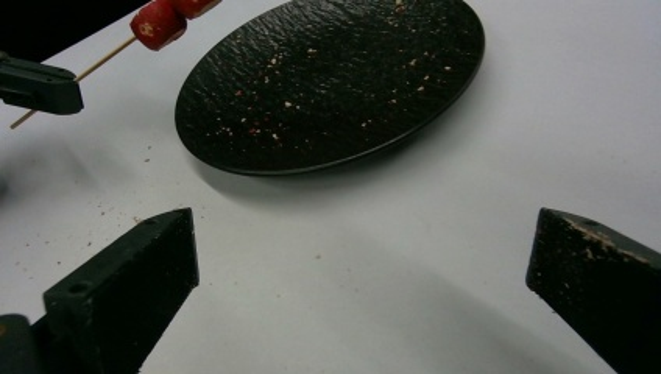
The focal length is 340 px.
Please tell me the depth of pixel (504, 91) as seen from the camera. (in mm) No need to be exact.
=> 198
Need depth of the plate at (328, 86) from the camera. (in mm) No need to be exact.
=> 230
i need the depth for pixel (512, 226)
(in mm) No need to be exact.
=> 146
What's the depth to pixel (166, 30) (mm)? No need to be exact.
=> 185
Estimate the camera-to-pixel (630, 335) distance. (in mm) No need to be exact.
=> 64
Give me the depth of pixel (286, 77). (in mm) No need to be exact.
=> 249
